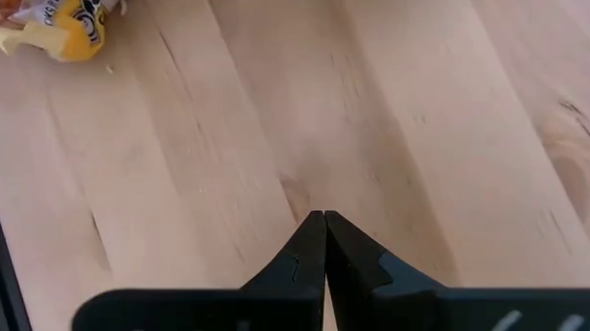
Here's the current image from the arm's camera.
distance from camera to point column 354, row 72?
4.9in.
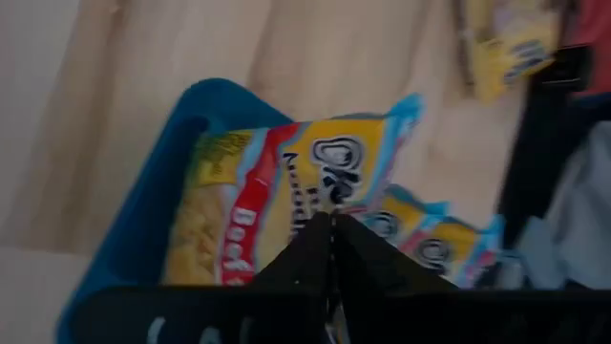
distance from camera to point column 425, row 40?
10.9in.
